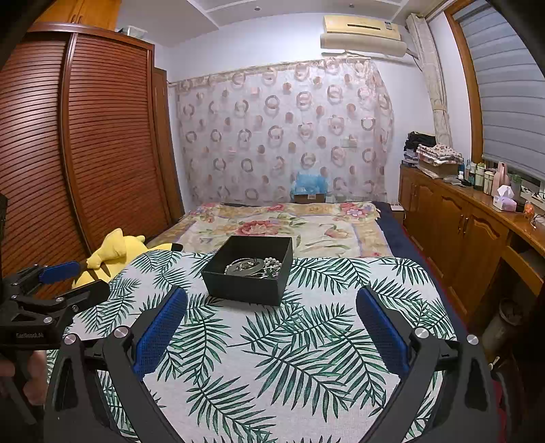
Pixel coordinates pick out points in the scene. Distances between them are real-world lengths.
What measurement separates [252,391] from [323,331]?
4.98 inches

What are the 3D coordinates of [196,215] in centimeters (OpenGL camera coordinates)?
(-55.2, 10.9, -146.5)

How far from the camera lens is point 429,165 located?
127.5cm

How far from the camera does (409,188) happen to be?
5.537 feet

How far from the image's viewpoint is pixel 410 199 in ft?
5.501

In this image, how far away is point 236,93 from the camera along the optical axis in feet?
5.958

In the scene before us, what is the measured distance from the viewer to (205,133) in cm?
203.9

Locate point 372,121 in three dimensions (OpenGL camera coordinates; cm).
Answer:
(99.2, 106.2, -169.1)

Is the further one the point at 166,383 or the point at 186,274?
the point at 186,274

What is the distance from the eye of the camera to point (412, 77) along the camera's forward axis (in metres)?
1.374

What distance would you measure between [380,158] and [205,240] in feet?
5.910

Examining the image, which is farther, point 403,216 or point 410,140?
point 403,216

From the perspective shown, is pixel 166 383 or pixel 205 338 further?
pixel 205 338

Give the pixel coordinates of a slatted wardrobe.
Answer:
[85,153]

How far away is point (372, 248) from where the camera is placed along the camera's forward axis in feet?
3.046

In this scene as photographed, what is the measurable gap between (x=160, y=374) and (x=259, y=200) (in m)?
2.131

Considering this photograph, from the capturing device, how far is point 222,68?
1723 mm

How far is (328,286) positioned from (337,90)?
2037 mm
